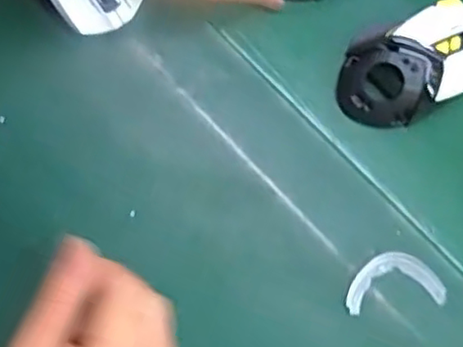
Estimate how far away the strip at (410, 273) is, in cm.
41.5
